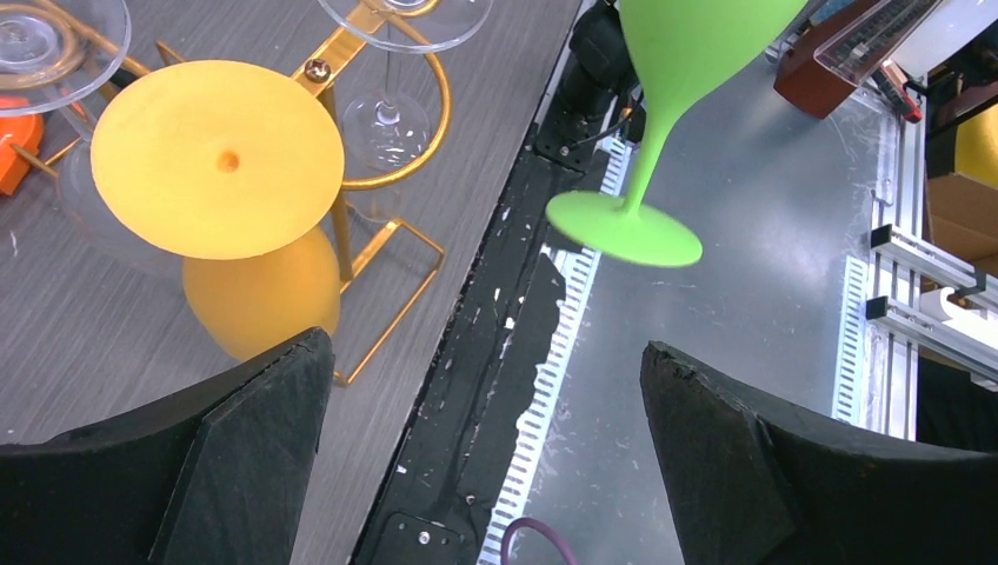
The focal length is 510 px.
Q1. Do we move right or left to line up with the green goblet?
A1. right

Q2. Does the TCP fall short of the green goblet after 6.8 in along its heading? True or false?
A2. false

